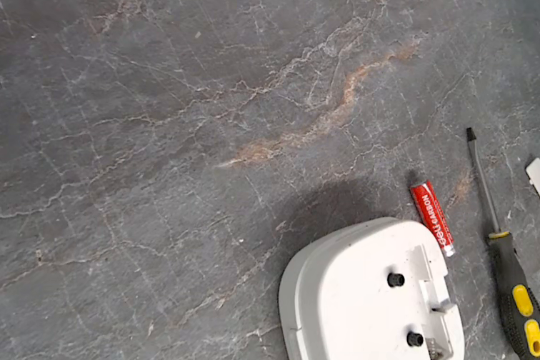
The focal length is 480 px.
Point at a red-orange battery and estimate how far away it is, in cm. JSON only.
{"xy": [428, 207], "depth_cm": 30.8}
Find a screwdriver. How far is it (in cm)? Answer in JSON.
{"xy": [519, 311], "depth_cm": 32.4}
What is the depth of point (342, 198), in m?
0.28
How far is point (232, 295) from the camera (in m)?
0.23
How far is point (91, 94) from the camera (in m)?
0.21
